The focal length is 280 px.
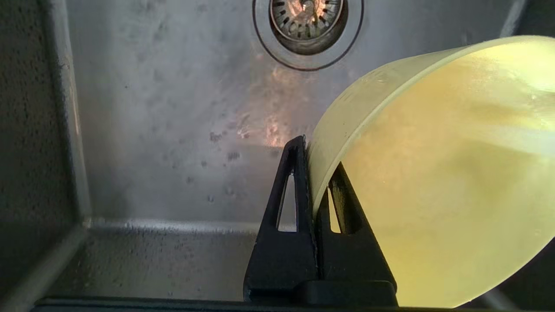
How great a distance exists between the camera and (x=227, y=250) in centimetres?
33.5

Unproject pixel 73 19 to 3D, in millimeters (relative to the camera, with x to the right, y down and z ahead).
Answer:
(-191, -129, 258)

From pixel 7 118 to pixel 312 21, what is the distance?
281 mm

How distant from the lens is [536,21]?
0.973 ft

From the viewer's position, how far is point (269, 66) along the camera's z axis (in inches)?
11.91

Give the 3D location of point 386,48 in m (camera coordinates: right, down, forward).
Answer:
(0.119, -0.123, 0.316)

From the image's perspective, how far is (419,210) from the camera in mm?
182

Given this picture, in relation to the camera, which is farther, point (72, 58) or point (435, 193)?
point (72, 58)

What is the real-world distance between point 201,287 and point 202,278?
0.011m

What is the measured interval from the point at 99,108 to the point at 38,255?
0.152 m

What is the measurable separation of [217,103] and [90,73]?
0.413 feet

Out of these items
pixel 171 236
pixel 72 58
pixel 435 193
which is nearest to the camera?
pixel 435 193

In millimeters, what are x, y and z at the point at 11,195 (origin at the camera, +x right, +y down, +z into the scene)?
(-218, 30, 225)

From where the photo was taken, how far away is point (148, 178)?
32.5cm

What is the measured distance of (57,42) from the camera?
26.0cm

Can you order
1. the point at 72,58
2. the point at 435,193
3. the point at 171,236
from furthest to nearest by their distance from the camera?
the point at 171,236 > the point at 72,58 > the point at 435,193

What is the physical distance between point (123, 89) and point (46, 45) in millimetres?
70

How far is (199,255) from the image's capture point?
1.067 feet

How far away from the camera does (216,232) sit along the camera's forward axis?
35.5cm

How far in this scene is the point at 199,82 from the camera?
29.7 centimetres

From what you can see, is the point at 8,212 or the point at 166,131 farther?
the point at 166,131

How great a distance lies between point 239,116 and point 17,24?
197 millimetres

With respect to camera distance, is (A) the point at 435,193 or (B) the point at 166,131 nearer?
(A) the point at 435,193
